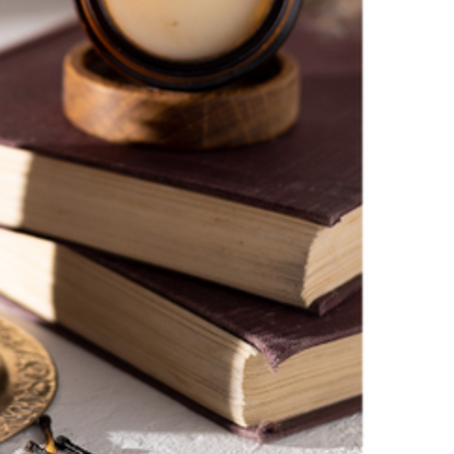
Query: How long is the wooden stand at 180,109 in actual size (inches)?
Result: Roughly 2.6 inches
